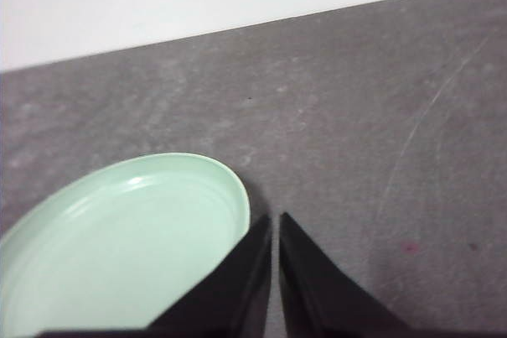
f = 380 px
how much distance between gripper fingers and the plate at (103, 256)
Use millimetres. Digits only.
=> 224
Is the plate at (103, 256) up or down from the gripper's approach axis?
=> down
